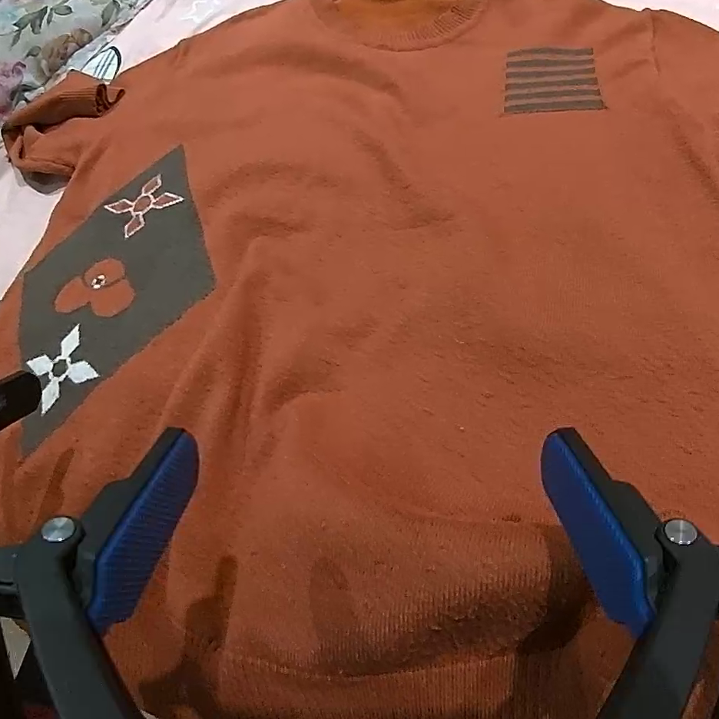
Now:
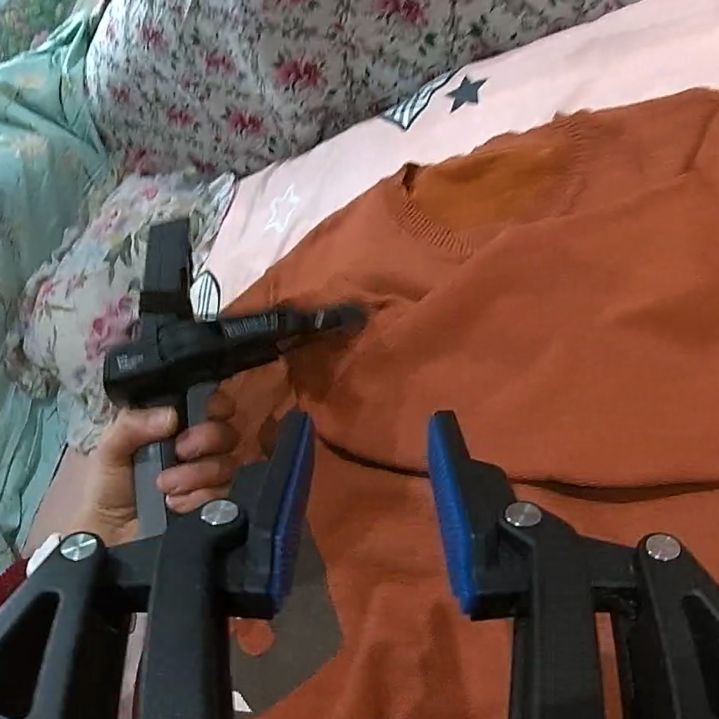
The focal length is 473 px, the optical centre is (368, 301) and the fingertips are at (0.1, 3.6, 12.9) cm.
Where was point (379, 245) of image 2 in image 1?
[299, 26]
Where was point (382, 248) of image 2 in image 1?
[300, 29]
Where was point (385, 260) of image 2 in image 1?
[302, 35]
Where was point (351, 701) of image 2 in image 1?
[221, 333]
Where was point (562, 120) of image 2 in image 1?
out of view
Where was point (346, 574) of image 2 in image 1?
[222, 231]
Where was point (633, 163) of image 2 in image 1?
[517, 18]
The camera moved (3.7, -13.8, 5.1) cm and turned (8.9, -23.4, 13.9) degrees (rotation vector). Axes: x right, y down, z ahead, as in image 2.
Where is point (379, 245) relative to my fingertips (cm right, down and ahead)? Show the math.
Same point in image 1: (299, 26)
Lens distortion: too large to triangulate
Estimated depth ≈ 35.3 cm
Right of the camera = (x - centre x) × depth / focal length = (379 - 368) × 35.3 / 473 = 0.8 cm
Down from the camera = (y - centre y) × depth / focal length = (245 - 301) × 35.3 / 473 = -4.2 cm
Offset = (right, down, depth) - fingertips = (0.8, -4.2, 35.3) - (0.1, 3.6, 12.9) = (0.7, -7.8, 22.4) cm
Between the fingers? no
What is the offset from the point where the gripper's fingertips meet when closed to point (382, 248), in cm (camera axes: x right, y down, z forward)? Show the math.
Same point in image 1: (300, 29)
Lens distortion: too large to triangulate
Estimated depth ≈ 35.1 cm
Right of the camera = (x - centre x) × depth / focal length = (382 - 368) × 35.1 / 473 = 1.0 cm
Down from the camera = (y - centre y) × depth / focal length = (248 - 301) × 35.1 / 473 = -3.9 cm
Offset = (right, down, depth) - fingertips = (1.0, -3.9, 35.1) - (0.1, 3.6, 12.9) = (0.9, -7.5, 22.2) cm
Between the fingers? no
